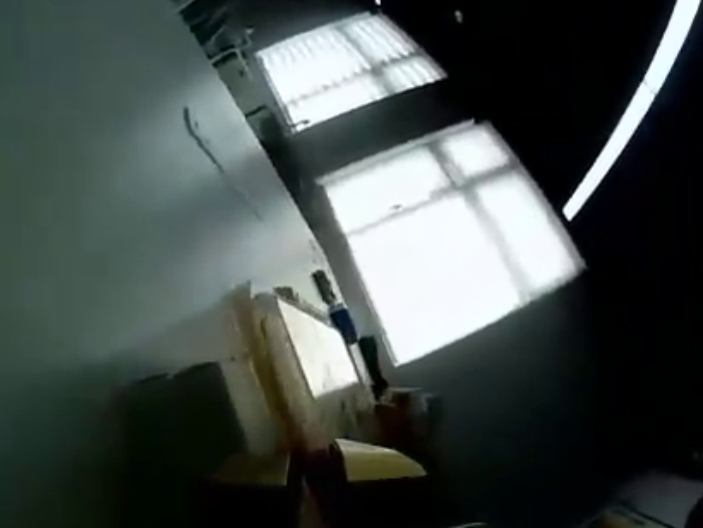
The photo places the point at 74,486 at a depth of 0.3ft.
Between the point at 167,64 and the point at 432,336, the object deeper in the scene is the point at 432,336.
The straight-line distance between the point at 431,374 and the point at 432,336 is 0.9ft.
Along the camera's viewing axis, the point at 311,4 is 12.8ft out.
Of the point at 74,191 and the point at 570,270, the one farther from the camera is the point at 570,270.
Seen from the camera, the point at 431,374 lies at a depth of 7.8ft.
